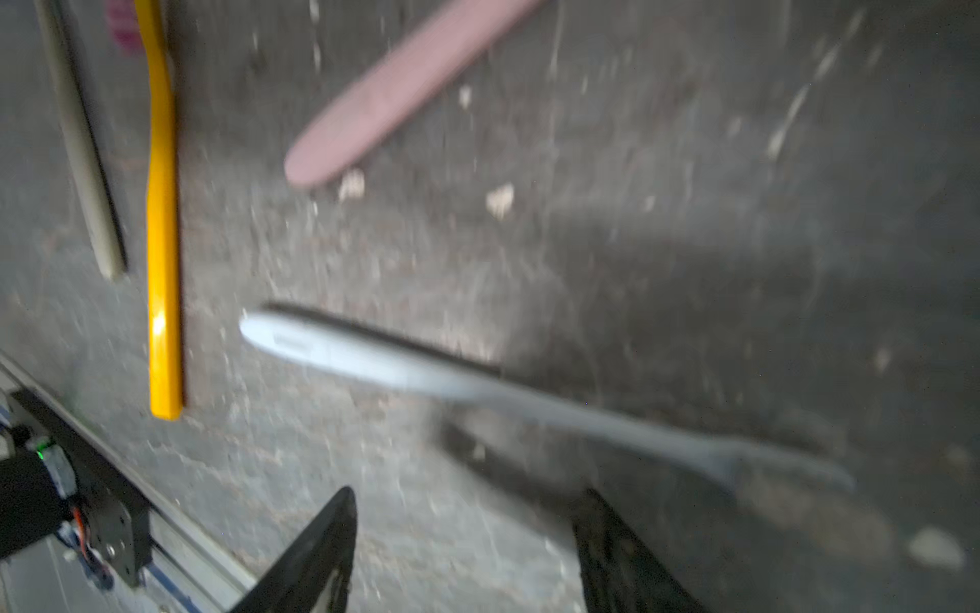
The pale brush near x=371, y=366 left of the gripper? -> yes
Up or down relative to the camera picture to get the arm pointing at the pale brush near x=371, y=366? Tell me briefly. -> In the picture, up.
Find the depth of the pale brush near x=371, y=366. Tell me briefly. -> About 11.8 centimeters.
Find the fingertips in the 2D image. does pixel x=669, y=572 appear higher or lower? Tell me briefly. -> In the 2D image, pixel x=669, y=572 appears lower than the fingertips.
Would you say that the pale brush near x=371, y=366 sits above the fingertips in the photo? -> Yes.
